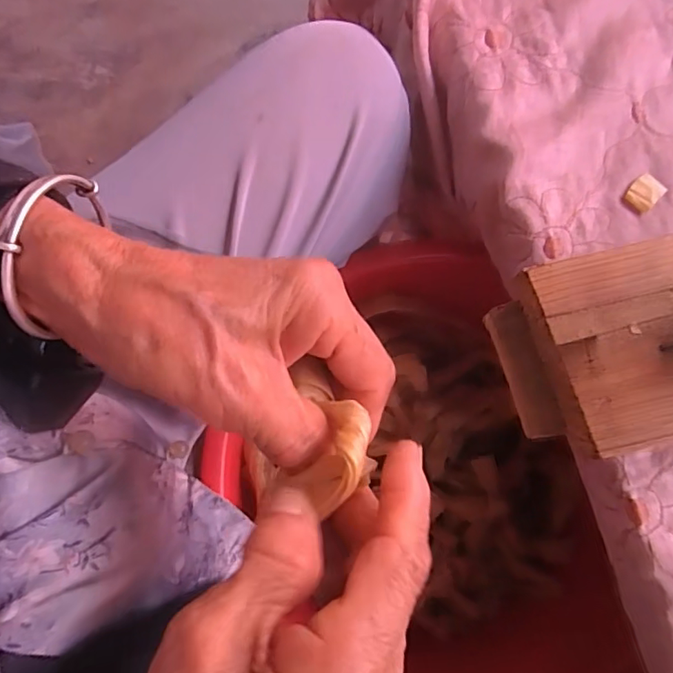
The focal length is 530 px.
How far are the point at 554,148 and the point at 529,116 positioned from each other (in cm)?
2.5

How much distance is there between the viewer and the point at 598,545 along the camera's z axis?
42.1 centimetres

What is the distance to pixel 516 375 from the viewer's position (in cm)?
24.7

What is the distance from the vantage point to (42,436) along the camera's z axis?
0.215 meters

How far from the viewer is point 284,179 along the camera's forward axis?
0.940 feet

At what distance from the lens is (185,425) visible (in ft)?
0.963

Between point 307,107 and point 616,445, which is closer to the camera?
point 616,445

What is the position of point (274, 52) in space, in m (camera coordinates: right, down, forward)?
(-0.034, -0.158, 0.294)

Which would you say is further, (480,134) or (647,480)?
(480,134)

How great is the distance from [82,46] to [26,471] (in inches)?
28.28

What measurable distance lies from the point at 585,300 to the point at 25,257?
0.714 feet

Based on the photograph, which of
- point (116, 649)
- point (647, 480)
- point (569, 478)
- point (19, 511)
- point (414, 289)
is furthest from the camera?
point (569, 478)

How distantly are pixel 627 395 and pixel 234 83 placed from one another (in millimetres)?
255

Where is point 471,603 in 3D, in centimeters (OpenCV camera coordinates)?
(11.3, 22.4, 44.4)

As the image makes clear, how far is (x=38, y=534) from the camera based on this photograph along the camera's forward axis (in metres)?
0.198

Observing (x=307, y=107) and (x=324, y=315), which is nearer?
(x=324, y=315)

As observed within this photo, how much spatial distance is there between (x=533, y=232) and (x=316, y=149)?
125 millimetres

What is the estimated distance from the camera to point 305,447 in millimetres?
176

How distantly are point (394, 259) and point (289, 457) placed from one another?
8.96 inches

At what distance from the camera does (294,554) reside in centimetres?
15.7

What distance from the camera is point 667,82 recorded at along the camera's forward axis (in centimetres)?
30.3

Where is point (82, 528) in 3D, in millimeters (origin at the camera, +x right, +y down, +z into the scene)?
(-99, 75, 208)

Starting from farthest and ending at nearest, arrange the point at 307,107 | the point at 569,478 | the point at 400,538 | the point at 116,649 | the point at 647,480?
the point at 569,478
the point at 307,107
the point at 647,480
the point at 116,649
the point at 400,538
